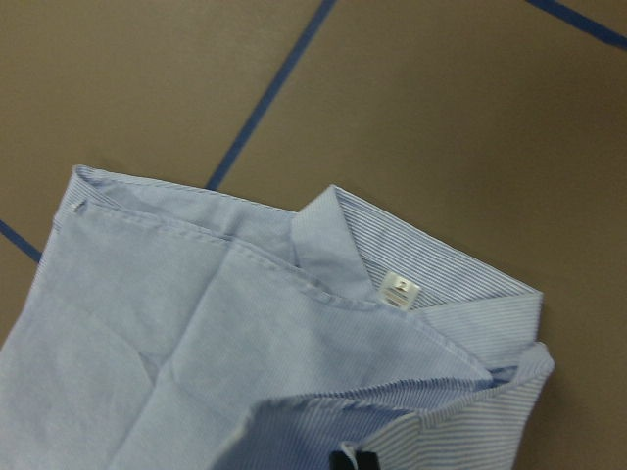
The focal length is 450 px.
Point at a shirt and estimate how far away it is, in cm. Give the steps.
Location: (201, 328)
Edges: (20, 318), (538, 318)
Span in the image = 538 - 20 = 518 px
Actual span ≈ 42.1 cm
Distance from the camera = focal length · actual span / span in the image = 450 · 42.1 / 518 = 36.6 cm
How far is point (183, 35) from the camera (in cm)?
38.3
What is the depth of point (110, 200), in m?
0.391
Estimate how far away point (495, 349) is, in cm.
30.9
